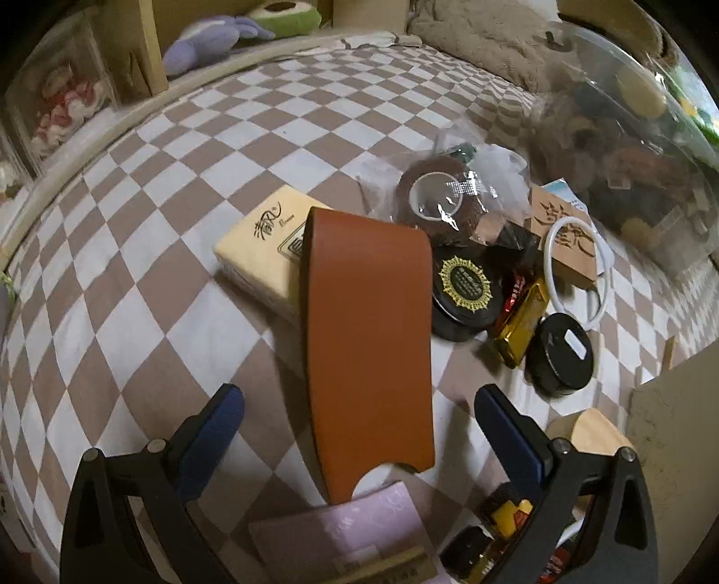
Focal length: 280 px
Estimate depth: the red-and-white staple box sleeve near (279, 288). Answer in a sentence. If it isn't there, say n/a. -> n/a
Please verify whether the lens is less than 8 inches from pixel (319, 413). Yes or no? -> Yes.
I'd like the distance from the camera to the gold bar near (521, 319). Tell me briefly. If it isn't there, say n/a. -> Approximately 5.0 inches.
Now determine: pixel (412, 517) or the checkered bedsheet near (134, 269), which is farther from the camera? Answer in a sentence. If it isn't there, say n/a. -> The checkered bedsheet near (134, 269) is more distant.
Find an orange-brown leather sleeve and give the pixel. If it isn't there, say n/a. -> (370, 341)
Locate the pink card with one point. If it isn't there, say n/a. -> (354, 534)
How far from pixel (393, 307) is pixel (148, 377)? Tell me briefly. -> Roughly 4.5 inches in a straight line.
